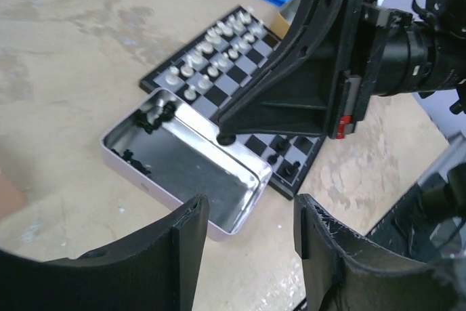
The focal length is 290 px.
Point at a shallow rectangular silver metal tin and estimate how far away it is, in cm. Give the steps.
Location: (196, 167)
Edges: (159, 200), (212, 124)
Apparent size = sqrt((212 - 159)^2 + (200 - 124)^2) = 93 px
Actual size: about 12.8 cm
Depth = focal length * actual size / apparent size = 290 * 12.8 / 93 = 39.9 cm
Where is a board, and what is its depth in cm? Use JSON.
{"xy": [294, 151], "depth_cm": 47.5}
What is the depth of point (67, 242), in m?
0.311
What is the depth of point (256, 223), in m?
0.413
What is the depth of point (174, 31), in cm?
49.5
